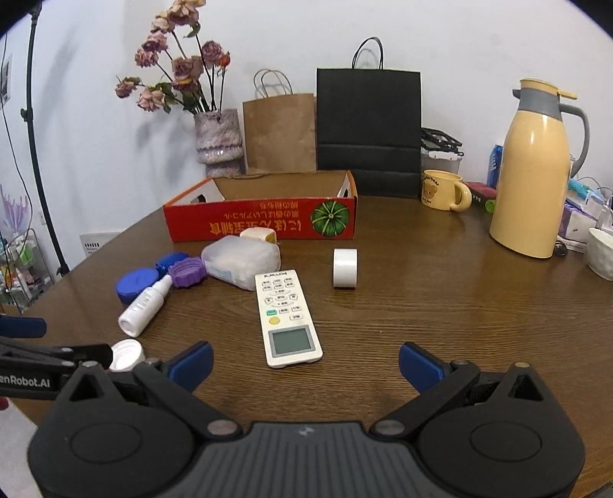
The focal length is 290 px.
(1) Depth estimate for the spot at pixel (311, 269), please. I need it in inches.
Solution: 14.6 inches
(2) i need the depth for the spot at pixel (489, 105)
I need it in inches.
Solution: 22.6 inches
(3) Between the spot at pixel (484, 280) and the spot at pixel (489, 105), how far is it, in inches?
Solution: 24.1 inches
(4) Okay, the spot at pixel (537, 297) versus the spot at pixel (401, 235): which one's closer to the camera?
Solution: the spot at pixel (537, 297)
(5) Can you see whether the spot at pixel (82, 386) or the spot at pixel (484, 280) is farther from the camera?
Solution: the spot at pixel (484, 280)
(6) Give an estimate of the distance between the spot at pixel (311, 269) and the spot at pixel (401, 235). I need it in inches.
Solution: 7.3 inches
